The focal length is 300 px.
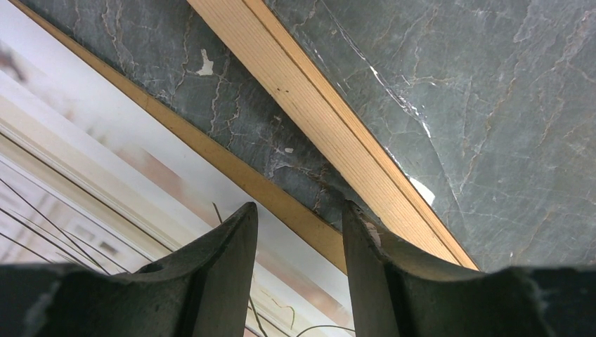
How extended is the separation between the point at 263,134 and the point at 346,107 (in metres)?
0.039

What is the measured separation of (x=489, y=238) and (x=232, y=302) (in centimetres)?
13.6

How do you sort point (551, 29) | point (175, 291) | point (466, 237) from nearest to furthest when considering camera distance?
point (175, 291) < point (551, 29) < point (466, 237)

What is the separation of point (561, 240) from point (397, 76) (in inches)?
4.91

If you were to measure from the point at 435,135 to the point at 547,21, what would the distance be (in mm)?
60

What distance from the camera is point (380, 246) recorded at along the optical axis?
0.291ft

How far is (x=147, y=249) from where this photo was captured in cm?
16.3

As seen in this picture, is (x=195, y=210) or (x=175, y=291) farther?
(x=195, y=210)

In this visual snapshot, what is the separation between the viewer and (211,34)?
126 millimetres

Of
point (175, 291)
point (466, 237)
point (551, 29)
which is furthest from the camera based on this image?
point (466, 237)

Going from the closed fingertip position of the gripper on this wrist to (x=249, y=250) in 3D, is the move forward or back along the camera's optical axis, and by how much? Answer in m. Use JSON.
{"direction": "back", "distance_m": 0.033}

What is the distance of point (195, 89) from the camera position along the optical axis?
0.134 metres

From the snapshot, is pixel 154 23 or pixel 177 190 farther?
pixel 177 190

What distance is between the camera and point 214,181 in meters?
0.147

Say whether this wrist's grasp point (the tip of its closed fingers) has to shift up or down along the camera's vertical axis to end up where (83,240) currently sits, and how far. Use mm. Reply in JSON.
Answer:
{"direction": "down", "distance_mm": 20}

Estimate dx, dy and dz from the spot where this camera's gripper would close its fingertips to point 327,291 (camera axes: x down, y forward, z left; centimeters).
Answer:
(4.9, 2.0, -1.6)

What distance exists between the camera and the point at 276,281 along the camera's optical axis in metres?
0.168

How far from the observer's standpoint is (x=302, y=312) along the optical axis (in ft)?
0.577

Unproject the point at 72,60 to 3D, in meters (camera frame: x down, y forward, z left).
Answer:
(-0.047, 0.128, 0.098)

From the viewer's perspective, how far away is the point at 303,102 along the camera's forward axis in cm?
11.8

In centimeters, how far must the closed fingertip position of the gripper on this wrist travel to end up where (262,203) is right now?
1.8

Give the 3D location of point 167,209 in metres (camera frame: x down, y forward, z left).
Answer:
(0.020, 0.153, 0.068)

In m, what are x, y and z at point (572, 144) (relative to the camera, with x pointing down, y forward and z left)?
(-0.011, 0.138, -0.124)

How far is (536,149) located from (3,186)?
0.259m

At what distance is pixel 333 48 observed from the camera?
126 mm

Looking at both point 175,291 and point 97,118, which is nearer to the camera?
point 175,291
